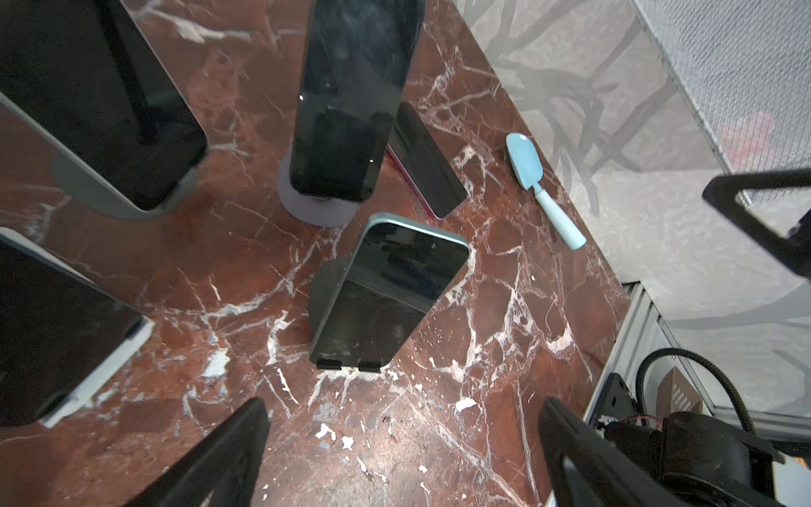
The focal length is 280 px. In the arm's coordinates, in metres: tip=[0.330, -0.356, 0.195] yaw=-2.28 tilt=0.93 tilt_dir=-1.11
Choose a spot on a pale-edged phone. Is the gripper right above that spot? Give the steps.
Pale-edged phone: pixel (409, 257)
Going straight down, the gripper lands at: (305, 385)
Gap right in the image ≈ 0.030 m
Gap up in the image ≈ 0.071 m
Image right, in the arm's axes = (cos(yaw), sin(yaw)) = (cos(-2.28), sin(-2.28)) = (-0.651, -0.759)
Image up, in the arm's axes = (-sin(yaw), cos(yaw)) = (0.759, -0.651)
Move = gap right · image right + gap up · image up = 0.030 · (-0.651, -0.759) + 0.071 · (0.759, -0.651) = (0.034, -0.069) m
New position = tip + move = (0.330, -0.356) + (0.034, -0.069) = (0.364, -0.425) m
Distance to move = √(0.034² + (-0.069)²) = 0.077 m
Lined up (within 0.02 m)? 0.077 ≥ 0.02, so no
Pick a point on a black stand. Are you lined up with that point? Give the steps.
Black stand: pixel (319, 212)
Going straight down, the gripper lands at: (305, 385)
Gap right in the image ≈ -0.006 m (measured in the arm's xy plane; from this camera angle, the point appears right of the landing spot)
Gap up in the image ≈ 0.152 m
Image right, in the arm's axes = (cos(yaw), sin(yaw)) = (cos(-2.28), sin(-2.28)) = (-0.651, -0.759)
Image up, in the arm's axes = (-sin(yaw), cos(yaw)) = (0.759, -0.651)
Move = gap right · image right + gap up · image up = -0.006 · (-0.651, -0.759) + 0.152 · (0.759, -0.651) = (0.119, -0.094) m
New position = tip + move = (0.330, -0.356) + (0.119, -0.094) = (0.449, -0.450) m
Distance to move = √(0.119² + (-0.094)²) = 0.152 m
Lined up (within 0.02 m)? 0.152 ≥ 0.02, so no
